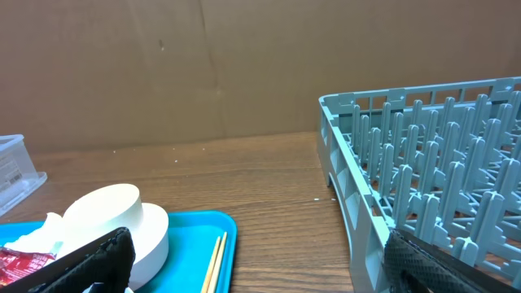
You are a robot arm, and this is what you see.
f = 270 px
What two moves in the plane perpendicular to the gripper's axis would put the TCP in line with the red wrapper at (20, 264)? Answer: 28.6 cm to the left, 18.9 cm down
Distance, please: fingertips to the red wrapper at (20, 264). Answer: 37.6 cm
